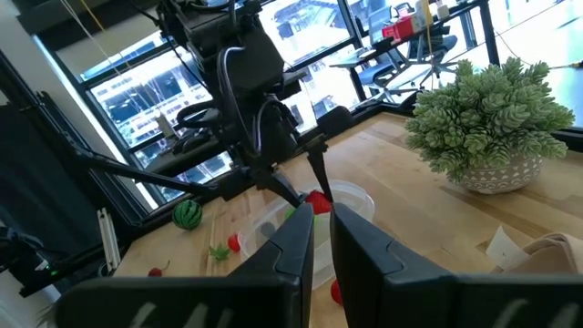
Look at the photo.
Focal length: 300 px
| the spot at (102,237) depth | 75.7 cm. |
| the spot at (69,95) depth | 301.2 cm. |
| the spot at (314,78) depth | 340.3 cm. |
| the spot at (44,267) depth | 71.1 cm. |
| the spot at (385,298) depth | 5.6 cm. |
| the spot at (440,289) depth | 3.8 cm. |
